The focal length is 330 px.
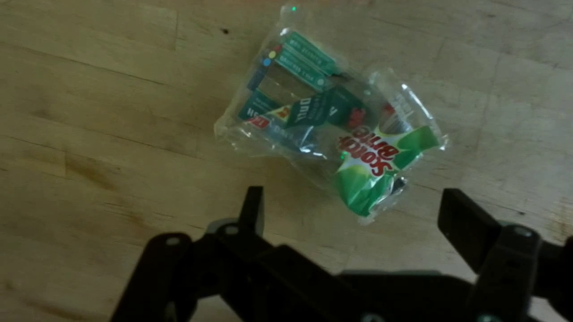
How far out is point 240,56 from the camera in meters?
0.205

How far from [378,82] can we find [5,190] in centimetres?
30.1

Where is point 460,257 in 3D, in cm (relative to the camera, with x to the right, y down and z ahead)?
(12.8, 7.1, 24.5)

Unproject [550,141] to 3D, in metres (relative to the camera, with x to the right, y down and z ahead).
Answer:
(0.163, -0.013, 0.205)

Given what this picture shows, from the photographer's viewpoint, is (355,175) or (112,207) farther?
(112,207)

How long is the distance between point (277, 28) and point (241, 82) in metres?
0.040

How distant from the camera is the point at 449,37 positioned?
18.9 cm

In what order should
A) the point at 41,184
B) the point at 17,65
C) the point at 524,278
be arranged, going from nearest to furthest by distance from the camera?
the point at 524,278 → the point at 17,65 → the point at 41,184

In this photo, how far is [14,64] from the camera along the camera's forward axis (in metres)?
0.223

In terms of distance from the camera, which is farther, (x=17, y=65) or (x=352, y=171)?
(x=17, y=65)

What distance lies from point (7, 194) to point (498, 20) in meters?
0.371

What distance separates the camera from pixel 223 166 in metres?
0.236

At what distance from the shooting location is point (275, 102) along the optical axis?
0.210m

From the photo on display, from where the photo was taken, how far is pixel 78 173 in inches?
9.92

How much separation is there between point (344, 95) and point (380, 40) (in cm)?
3.7

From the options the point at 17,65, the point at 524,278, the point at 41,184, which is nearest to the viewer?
the point at 524,278

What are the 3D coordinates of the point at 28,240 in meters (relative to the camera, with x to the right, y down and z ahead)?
(-0.226, 0.068, 0.286)

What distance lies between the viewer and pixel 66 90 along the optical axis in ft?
0.742

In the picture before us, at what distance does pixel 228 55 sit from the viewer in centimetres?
20.5

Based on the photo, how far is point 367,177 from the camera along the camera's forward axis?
0.203 meters

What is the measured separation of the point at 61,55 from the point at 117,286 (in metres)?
0.198

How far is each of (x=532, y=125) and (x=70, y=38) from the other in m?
0.296

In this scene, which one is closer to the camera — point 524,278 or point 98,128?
point 524,278
